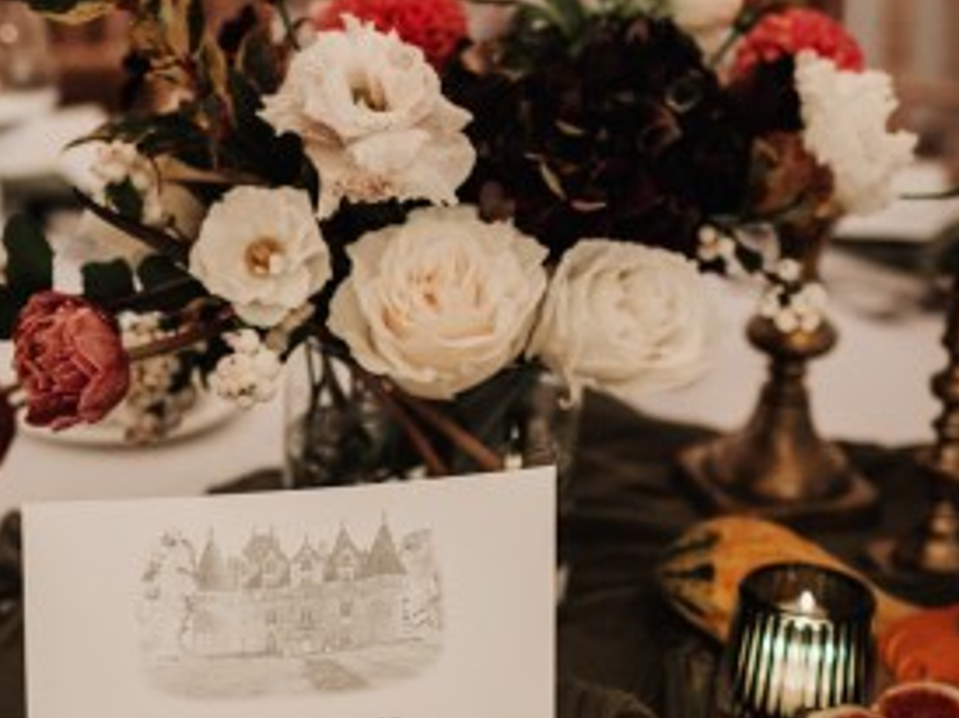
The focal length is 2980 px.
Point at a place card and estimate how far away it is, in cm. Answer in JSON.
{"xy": [288, 670], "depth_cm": 101.2}
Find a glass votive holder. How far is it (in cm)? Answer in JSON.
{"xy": [792, 653], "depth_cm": 109.3}
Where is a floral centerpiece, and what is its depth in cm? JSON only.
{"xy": [379, 187], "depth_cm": 100.9}
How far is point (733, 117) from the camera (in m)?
1.092
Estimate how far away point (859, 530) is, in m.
1.288
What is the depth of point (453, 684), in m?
1.025
